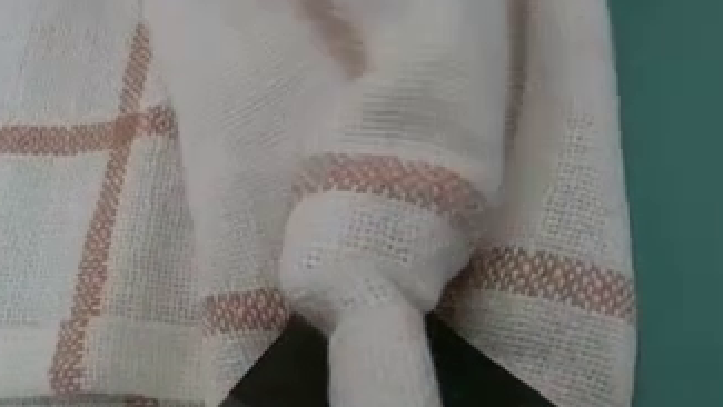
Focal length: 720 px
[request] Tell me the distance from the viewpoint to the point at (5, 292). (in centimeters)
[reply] The depth is 13.5 cm.
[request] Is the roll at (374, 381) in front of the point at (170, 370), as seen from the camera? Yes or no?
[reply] Yes
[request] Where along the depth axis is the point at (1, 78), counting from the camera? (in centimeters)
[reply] Estimated at 15.2 cm.
